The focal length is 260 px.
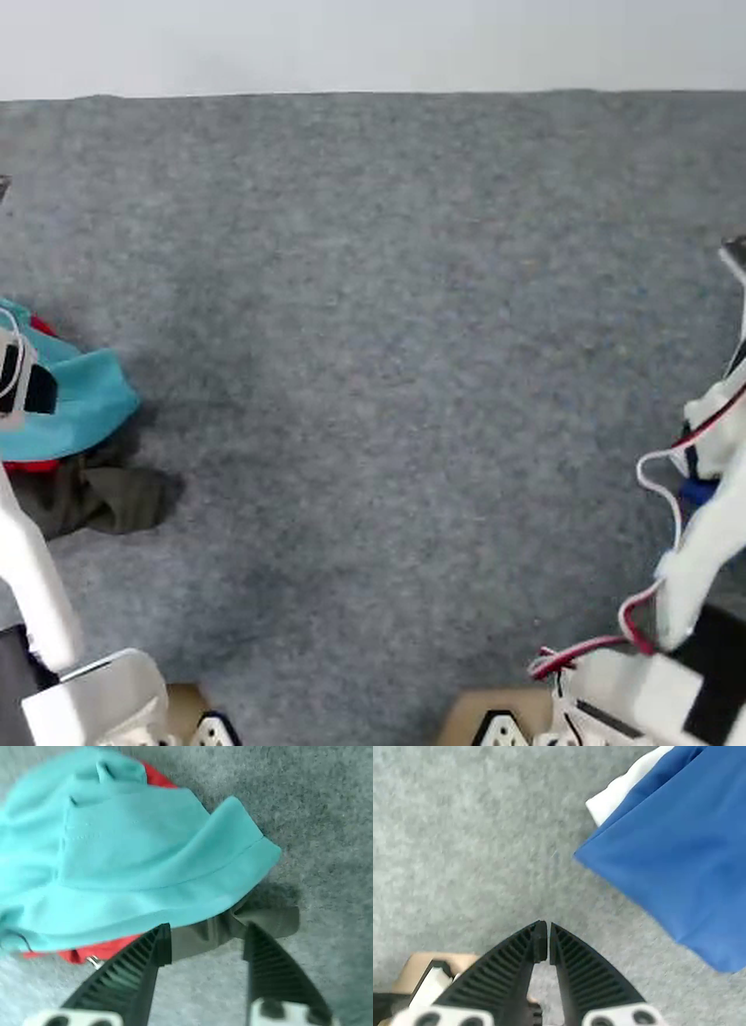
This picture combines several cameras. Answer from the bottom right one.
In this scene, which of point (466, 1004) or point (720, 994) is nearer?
point (466, 1004)

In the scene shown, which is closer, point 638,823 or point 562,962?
point 562,962

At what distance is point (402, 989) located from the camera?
0.276 m

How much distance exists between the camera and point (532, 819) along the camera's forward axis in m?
0.197

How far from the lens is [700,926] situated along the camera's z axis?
0.183 m

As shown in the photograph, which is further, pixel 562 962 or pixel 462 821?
pixel 462 821

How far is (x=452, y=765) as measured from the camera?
18.3 cm

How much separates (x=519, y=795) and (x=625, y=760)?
0.077 m

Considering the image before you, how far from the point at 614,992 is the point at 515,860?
0.483 feet

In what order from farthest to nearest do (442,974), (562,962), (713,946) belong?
(442,974) > (713,946) > (562,962)

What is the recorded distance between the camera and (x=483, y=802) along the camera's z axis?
7.59 inches

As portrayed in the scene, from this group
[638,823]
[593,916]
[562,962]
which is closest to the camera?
[562,962]

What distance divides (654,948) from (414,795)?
0.771 ft

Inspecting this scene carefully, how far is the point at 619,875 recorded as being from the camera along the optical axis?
6.93 inches

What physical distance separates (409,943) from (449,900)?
6.7 centimetres

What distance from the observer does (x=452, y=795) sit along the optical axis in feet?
0.628

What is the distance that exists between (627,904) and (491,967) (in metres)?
0.153

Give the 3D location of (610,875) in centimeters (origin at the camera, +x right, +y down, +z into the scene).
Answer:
(3.1, -0.7, 17.7)

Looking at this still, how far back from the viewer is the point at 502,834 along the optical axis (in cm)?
20.2

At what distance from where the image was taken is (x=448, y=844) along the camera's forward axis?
0.207 m

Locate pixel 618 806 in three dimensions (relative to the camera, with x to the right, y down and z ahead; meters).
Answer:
(0.035, -0.052, 0.170)

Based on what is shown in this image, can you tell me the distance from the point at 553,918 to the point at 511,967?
0.447ft

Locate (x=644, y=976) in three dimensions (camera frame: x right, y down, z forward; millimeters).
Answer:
(78, 88, 258)
